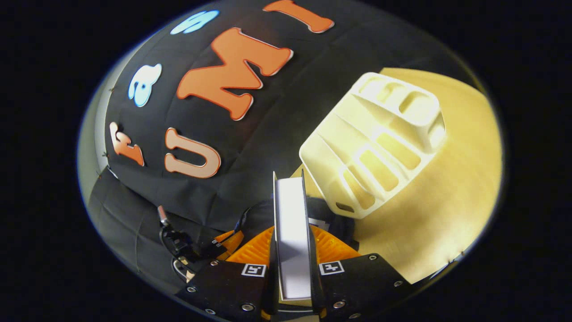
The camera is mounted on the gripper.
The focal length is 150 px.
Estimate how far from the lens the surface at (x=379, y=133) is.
38.7 centimetres, roughly.
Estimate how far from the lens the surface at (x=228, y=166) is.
63.3 centimetres, roughly.
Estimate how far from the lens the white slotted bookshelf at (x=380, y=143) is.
38.2 centimetres, roughly.
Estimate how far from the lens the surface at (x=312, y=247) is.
9.3 centimetres, roughly.
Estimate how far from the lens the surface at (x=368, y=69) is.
41.4 centimetres, roughly.
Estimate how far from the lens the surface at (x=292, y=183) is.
13.5 centimetres, roughly.
